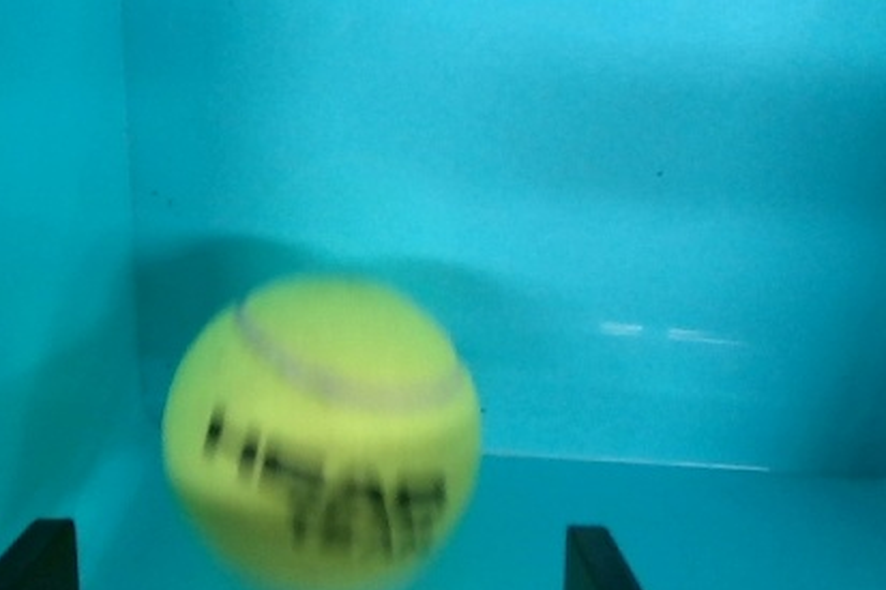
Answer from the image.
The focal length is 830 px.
Q1. Camera stays still; the blue bin at (638, 43) moves. Right or left to be horizontally centred?
A1. Left.

Q2. Is the tennis ball under 6 inches across?
A2. Yes.

Q3. When the tennis ball is moved to the blue bin at (638, 43), does it go right or left in the photo?
A3. Right.

Q4. In the picture, does the path from the tennis ball to the blue bin at (638, 43) go down or up?
A4. Up.

